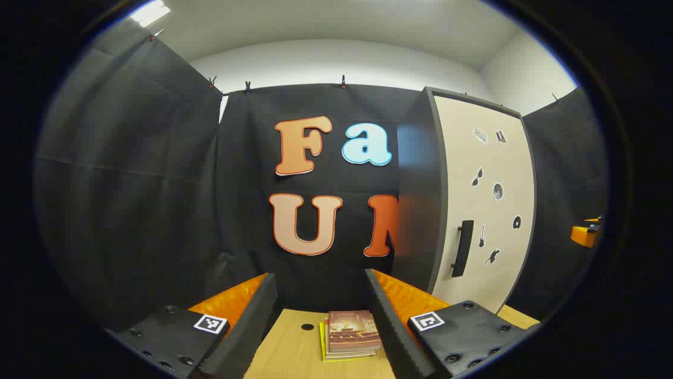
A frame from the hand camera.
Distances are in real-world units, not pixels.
The straight-line distance between point (190, 81) and point (282, 290) is 1256 mm.
The straight-line distance between point (235, 63) and point (465, 247) is 1707 mm.
The straight-line distance between point (271, 110) and point (210, 261) is 933 mm.
Point (247, 221) has a depth from the camera of 862 mm.
In camera coordinates, point (190, 81) has a depth of 523 mm.
Point (465, 247) and point (282, 290) differ in depth, and the closer of them is point (465, 247).
From the viewpoint of this photo, point (271, 110) is 905 mm away.
The scene depth at point (210, 261) is 691 mm.
